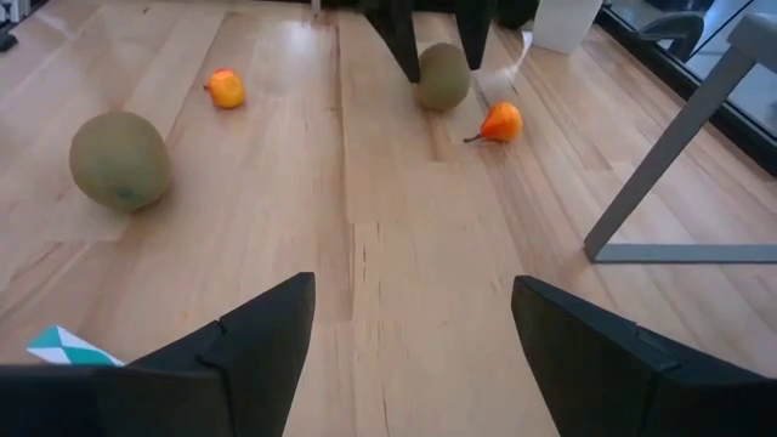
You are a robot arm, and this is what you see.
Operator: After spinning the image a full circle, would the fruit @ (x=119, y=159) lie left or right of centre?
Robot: left
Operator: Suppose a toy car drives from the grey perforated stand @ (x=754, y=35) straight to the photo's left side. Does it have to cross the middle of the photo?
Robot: yes
